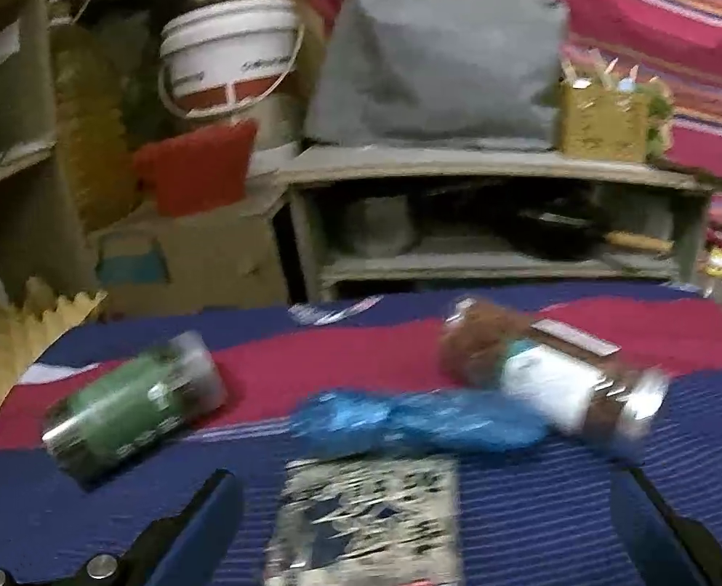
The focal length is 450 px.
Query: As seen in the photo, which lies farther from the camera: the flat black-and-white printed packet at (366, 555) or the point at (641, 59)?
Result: Comparing the point at (641, 59) and the flat black-and-white printed packet at (366, 555), the more distant object is the point at (641, 59).
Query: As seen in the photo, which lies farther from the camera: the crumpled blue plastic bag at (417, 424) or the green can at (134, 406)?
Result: Comparing the green can at (134, 406) and the crumpled blue plastic bag at (417, 424), the more distant object is the green can.
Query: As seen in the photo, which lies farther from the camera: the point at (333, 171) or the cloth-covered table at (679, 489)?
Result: Comparing the cloth-covered table at (679, 489) and the point at (333, 171), the more distant object is the point at (333, 171).
